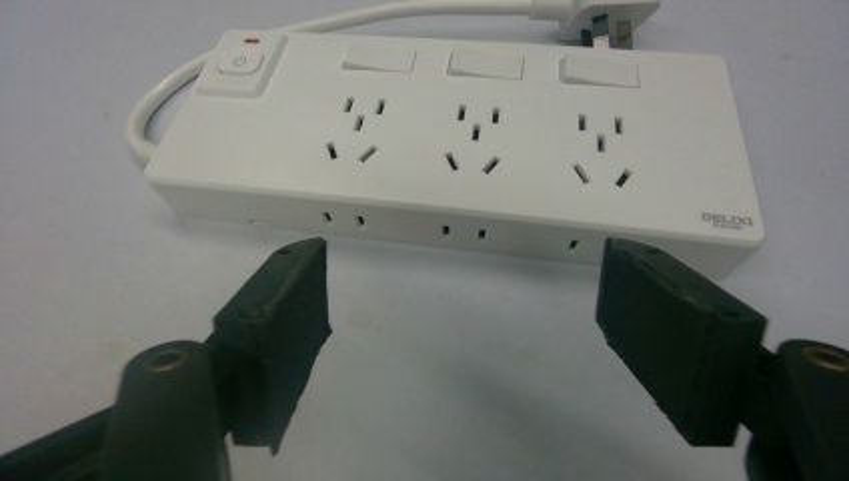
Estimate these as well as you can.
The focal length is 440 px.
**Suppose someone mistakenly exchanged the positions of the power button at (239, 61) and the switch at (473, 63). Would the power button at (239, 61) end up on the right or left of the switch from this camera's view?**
right

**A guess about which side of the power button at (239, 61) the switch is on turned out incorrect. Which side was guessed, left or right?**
left

